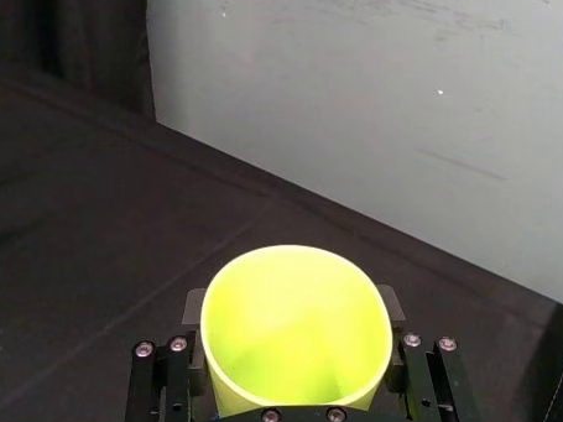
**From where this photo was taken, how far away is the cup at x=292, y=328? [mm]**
188mm

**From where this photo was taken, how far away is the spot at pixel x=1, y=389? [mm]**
298mm

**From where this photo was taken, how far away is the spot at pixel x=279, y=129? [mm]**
851mm

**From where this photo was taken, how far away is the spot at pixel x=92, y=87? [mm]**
872mm

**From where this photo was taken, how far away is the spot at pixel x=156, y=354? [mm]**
156mm

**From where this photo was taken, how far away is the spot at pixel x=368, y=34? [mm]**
671mm

